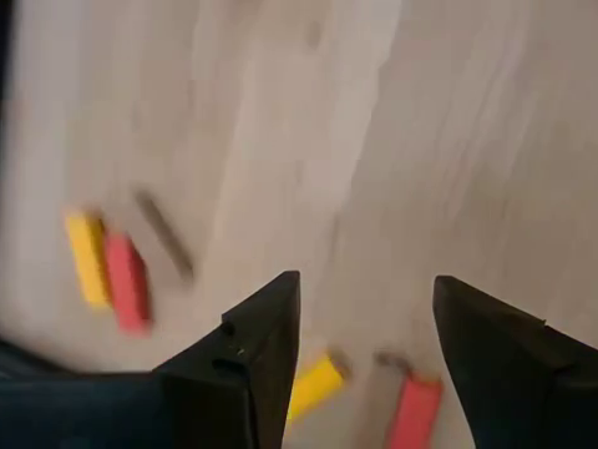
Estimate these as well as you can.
Can you tell me which is farther away, the point at (343,289) or the point at (151,306)?
[A] the point at (343,289)
[B] the point at (151,306)
-> [B] the point at (151,306)
Depth estimate for the point at (573,24), please.
[A] 0.10 m
[B] 0.15 m
[C] 0.22 m
[D] 0.31 m
-> [C] 0.22 m
Which of the point at (25,23) or the point at (219,79) is the shorter distance from the camera?
[A] the point at (25,23)
[B] the point at (219,79)
-> [B] the point at (219,79)
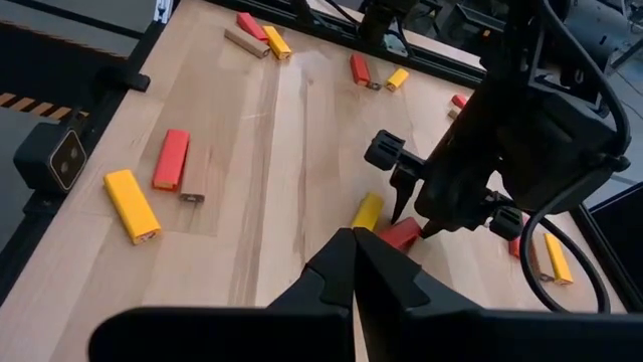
Can you tell me which is farther away, the point at (85,211) or the point at (570,340)?
[A] the point at (570,340)
[B] the point at (85,211)
-> [B] the point at (85,211)
Depth estimate for the point at (150,73), please.
[A] 0.24 m
[B] 0.42 m
[C] 0.14 m
-> [B] 0.42 m
Which of the point at (377,328) or the point at (54,218) is the shorter distance from the camera?
[A] the point at (377,328)
[B] the point at (54,218)
-> [A] the point at (377,328)
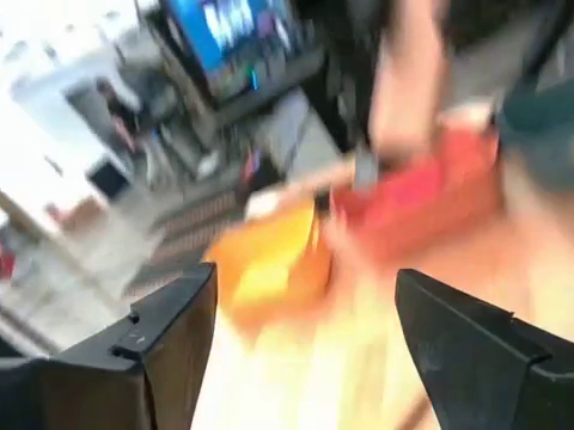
Can you tell me which is farther away, the point at (151,140) or the point at (542,208)?
[A] the point at (151,140)
[B] the point at (542,208)
-> [A] the point at (151,140)
Depth estimate for the point at (165,160), please.
[A] 4.64 m
[B] 2.48 m
-> [A] 4.64 m
Which of the point at (158,102) or the point at (511,108) is the shorter distance from the camera?
[A] the point at (511,108)
[B] the point at (158,102)
-> [A] the point at (511,108)
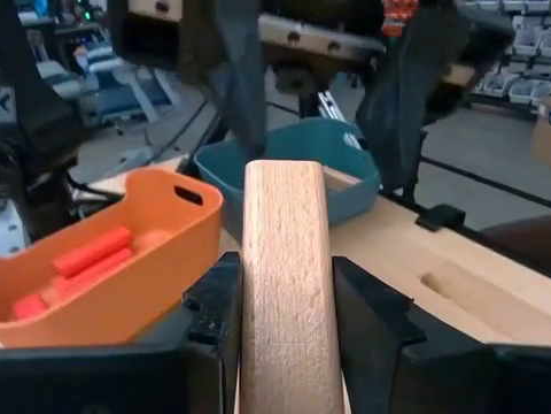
Can you tell me which is farther away, the point at (428,81) or the point at (198,293)?
[A] the point at (198,293)
[B] the point at (428,81)
-> [B] the point at (428,81)
Depth estimate for the point at (2,173), please.
[A] 0.50 m
[B] 0.34 m
-> [B] 0.34 m
Which of the point at (325,47) or the point at (309,305) is the shorter distance from the camera?
[A] the point at (325,47)
[B] the point at (309,305)
-> [B] the point at (309,305)
